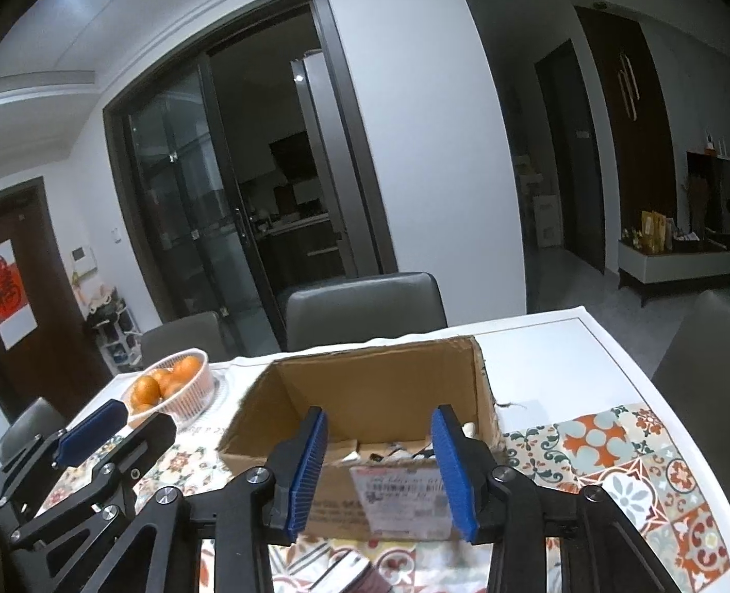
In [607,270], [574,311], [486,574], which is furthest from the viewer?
[607,270]

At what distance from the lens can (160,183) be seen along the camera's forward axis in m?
1.560

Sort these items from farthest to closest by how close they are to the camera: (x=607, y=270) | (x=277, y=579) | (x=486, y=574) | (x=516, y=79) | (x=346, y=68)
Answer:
(x=516, y=79) → (x=607, y=270) → (x=346, y=68) → (x=277, y=579) → (x=486, y=574)

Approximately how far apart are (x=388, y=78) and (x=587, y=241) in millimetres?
2435

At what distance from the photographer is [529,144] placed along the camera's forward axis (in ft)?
9.377

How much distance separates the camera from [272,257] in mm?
3556

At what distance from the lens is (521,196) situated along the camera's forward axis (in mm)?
3008

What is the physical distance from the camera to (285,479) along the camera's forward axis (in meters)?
0.076

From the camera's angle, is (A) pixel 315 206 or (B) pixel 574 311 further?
(A) pixel 315 206

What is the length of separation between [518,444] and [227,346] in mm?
734

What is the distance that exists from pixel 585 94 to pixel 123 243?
11.545 feet

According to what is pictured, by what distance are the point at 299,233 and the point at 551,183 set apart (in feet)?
9.292

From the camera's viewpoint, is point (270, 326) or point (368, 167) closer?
point (368, 167)

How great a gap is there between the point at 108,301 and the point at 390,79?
213.4 centimetres

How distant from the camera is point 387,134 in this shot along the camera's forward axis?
121.8cm

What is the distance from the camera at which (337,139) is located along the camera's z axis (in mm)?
1389

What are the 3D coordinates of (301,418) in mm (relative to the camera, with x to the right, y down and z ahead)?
(-83, 155, 382)

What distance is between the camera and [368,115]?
119.5 cm

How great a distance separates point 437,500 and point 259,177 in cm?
396.1

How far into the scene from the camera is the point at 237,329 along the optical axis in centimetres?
188.9

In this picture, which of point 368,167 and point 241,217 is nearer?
point 368,167

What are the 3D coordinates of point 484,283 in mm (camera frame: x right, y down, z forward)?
(547, -68, 1395)

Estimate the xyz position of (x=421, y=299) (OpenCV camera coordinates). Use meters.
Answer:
(0.117, 0.006, 0.648)
